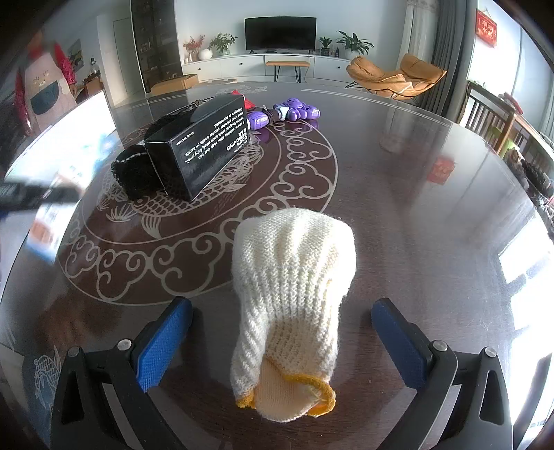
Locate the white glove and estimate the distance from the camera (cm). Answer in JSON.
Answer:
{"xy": [294, 294], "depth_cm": 8.1}

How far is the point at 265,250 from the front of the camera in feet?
0.290

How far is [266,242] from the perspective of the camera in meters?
0.090

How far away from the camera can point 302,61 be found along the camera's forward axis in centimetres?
189.1

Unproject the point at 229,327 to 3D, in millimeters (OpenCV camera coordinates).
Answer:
(-27, 46, 103)

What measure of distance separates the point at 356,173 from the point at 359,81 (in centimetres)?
171.4

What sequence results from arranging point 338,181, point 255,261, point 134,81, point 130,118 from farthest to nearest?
1. point 134,81
2. point 130,118
3. point 338,181
4. point 255,261

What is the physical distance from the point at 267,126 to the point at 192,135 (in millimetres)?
130

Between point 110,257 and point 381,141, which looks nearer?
point 110,257

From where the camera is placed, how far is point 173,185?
5.80 inches

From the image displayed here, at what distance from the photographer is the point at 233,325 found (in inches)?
4.08

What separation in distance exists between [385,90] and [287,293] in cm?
173.0

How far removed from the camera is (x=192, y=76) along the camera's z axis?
7.007 ft

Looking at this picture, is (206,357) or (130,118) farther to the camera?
(130,118)

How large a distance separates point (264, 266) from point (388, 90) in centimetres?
173.1

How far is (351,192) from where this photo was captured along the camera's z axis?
16.2cm

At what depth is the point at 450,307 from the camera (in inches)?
4.06

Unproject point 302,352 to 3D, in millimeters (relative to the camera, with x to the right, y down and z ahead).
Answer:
(8, 43, 73)
